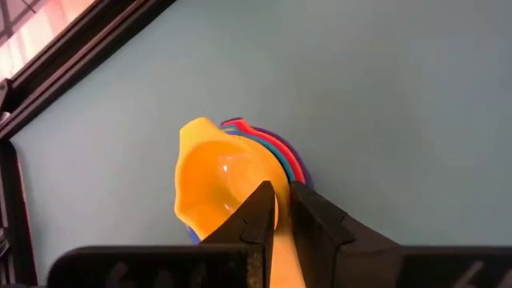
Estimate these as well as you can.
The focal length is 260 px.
Distance from the end of the fingers to the yellow cup @ (220,180), please.
Options: 2 cm | 1 cm | 5 cm | 3 cm
3 cm
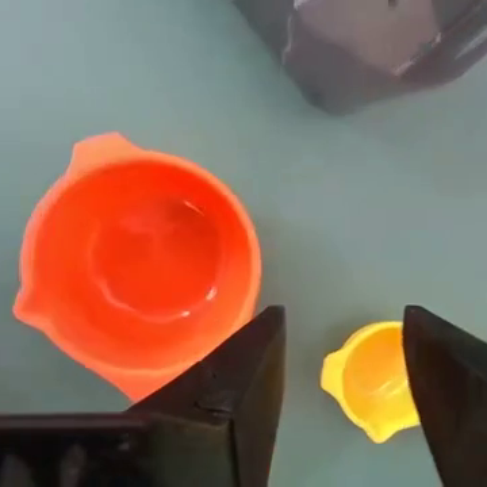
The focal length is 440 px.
Distance from the end of the fingers to the orange cup @ (140,265), please.
Options: 11 cm | 21 cm
11 cm
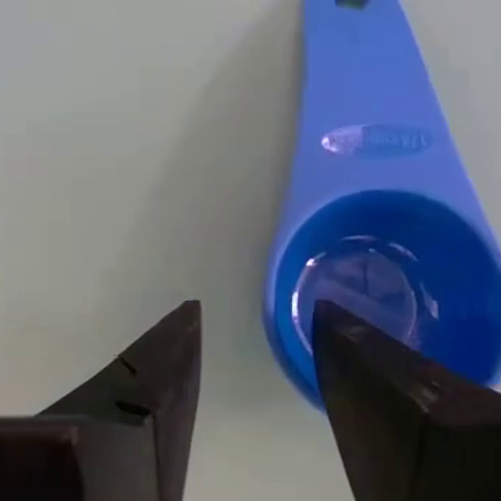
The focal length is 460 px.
Distance from the end of the fingers to the blue measuring cup @ (393,301), please.
Options: 13 cm | 6 cm | 4 cm | 9 cm
4 cm
